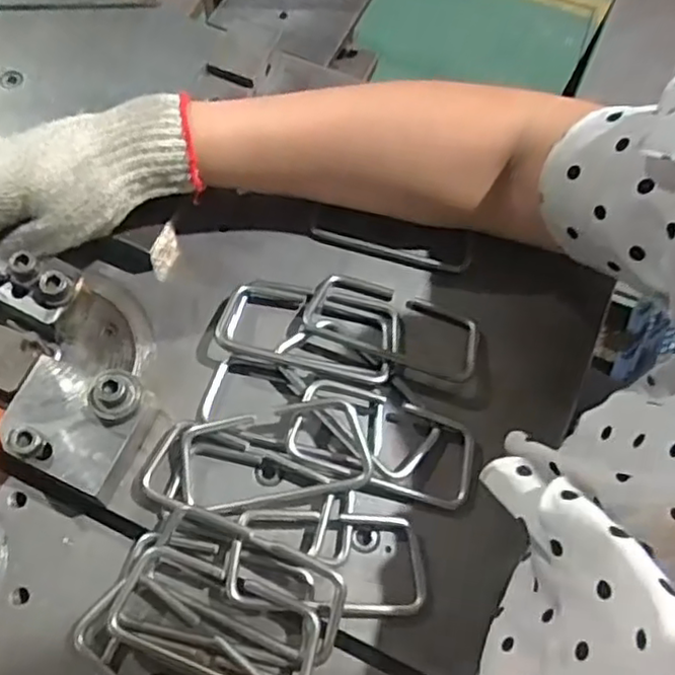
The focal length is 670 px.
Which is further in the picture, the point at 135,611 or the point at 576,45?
the point at 576,45

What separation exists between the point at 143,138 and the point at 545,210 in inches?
9.11

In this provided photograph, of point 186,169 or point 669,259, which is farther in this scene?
point 186,169

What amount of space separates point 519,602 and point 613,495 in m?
0.08

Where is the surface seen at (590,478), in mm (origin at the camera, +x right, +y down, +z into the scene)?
(110, 63, 308)

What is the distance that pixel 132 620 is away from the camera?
1.094ft

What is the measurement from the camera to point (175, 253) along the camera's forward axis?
432 millimetres

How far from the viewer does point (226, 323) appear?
39.9cm

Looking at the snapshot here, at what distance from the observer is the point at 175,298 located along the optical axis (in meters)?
0.42

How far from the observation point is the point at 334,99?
1.351 feet

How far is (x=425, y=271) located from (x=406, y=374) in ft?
0.25

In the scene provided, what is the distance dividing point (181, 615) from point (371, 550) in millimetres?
109

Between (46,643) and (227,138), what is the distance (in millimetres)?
300

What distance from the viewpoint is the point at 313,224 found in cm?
44.1

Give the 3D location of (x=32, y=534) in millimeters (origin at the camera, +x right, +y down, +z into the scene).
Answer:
(-171, 111, 349)

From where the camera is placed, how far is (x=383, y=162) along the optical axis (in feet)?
1.35

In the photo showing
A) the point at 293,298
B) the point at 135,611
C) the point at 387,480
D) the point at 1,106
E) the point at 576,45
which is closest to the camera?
the point at 135,611

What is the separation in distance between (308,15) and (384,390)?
0.32 meters

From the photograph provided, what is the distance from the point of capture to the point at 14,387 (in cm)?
36.1

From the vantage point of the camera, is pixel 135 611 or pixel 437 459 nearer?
pixel 135 611

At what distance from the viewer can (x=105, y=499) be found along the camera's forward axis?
36.4cm

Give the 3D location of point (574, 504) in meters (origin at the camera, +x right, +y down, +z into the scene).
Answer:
(0.097, 0.071, 0.290)

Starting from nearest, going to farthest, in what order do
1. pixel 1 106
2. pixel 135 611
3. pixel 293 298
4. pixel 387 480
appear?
pixel 135 611
pixel 387 480
pixel 293 298
pixel 1 106
